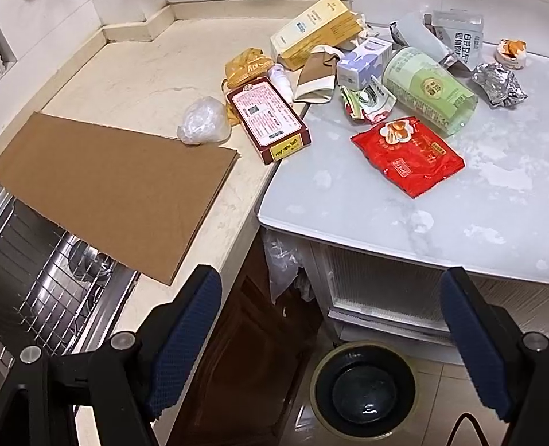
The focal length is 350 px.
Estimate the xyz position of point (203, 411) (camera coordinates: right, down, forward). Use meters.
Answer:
(-0.104, 0.255, 0.420)

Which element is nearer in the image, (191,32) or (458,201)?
(458,201)

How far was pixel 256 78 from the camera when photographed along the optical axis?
1.581 ft

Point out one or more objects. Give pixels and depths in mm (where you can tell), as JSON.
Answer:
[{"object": "pale green cup", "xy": [428, 92], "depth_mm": 358}, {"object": "red snack packet", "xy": [408, 155], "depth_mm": 367}, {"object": "dark red box", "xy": [268, 119], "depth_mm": 434}, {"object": "beige counter", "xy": [135, 82], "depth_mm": 606}, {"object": "clear crumpled plastic wad", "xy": [204, 122]}, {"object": "crumpled foil wrapper", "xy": [499, 85], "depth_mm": 369}]

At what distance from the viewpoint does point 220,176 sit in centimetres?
42.0

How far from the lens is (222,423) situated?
0.48 meters

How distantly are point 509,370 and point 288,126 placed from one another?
38.9 cm

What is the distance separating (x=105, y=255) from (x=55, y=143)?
29.6 cm

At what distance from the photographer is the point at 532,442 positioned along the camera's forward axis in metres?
0.04

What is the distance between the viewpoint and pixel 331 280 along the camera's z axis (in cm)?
54.1

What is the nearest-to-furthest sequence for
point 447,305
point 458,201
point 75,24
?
point 447,305
point 458,201
point 75,24

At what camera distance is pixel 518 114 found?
377 millimetres

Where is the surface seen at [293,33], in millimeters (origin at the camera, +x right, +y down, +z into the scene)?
(20, -272, 456)

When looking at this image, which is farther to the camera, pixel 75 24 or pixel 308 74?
pixel 75 24

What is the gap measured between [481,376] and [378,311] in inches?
21.10

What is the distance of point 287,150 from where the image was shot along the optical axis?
41.8 cm

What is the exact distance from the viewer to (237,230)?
0.38 metres

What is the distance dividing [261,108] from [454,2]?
0.36m
